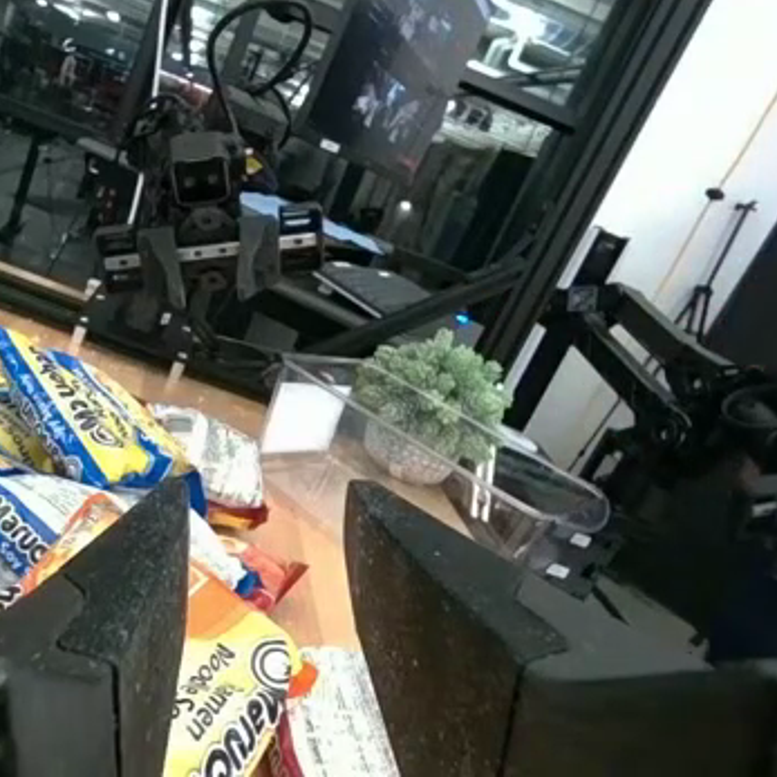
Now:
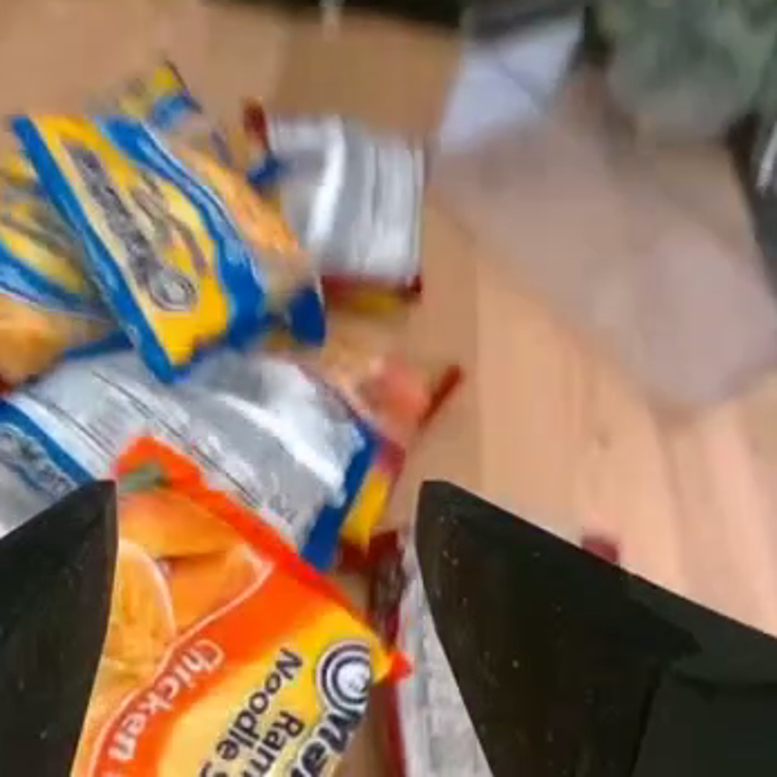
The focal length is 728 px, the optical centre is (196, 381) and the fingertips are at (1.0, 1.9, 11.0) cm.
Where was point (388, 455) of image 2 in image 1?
[261, 590]
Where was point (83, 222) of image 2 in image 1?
[38, 389]
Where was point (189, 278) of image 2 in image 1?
[117, 436]
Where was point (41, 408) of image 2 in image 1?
[10, 481]
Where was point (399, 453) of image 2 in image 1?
[268, 596]
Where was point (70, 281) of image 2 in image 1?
[5, 441]
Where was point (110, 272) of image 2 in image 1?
[57, 422]
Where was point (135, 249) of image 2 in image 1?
[79, 408]
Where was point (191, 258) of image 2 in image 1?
[117, 427]
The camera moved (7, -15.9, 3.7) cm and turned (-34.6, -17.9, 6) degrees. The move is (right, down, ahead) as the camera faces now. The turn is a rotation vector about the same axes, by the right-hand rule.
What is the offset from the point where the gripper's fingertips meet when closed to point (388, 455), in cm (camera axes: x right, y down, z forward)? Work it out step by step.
Match in image 1: (261, 590)
Lens distortion: small
Corrected for the turn = (261, 590) rotated by (34.6, 17.9, -6) degrees = (515, 109)
Disparity in y = 109 - 455 = -346 px
Pixels from centre = 109 - 381 = -272 px
Depth = (focal length * move down - pixels from centre * move ahead) / disparity = (728 * (-15.9) - (-272) * 3.7) / (-346) = (-11575.2 - (-1006.4)) / (-346) = -10568.8 / (-346) = 30.5 cm
Right of the camera = (x - centre x) * depth / focal length = (388 - 196) * 30.5 / 728 = 8.0 cm
Down from the camera = (y - centre y) * depth / focal length = (455 - 381) * 30.5 / 728 = 3.1 cm
Offset = (right, down, depth) - fingertips = (8.0, 3.1, 30.5) - (1.0, 1.9, 11.0) = (7.0, 1.2, 19.5) cm
Between the fingers? no
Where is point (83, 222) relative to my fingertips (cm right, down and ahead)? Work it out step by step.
Match in image 1: (38, 389)
Lens distortion: small
Corrected for the turn = (38, 389) rotated by (34.6, 17.9, -6) degrees = (242, -99)
Disparity in y = -99 - 222 = -321 px
Pixels from centre = -99 - 381 = -480 px
Depth = (focal length * move down - pixels from centre * move ahead) / disparity = (728 * (-15.9) - (-480) * 3.7) / (-321) = (-11575.2 - (-1776)) / (-321) = -9799.2 / (-321) = 30.5 cm
Right of the camera = (x - centre x) * depth / focal length = (83 - 196) * 30.5 / 728 = -4.7 cm
Down from the camera = (y - centre y) * depth / focal length = (222 - 381) * 30.5 / 728 = -6.7 cm
Offset = (right, down, depth) - fingertips = (-4.7, -6.7, 30.5) - (1.0, 1.9, 11.0) = (-5.7, -8.6, 19.5) cm
Between the fingers? no
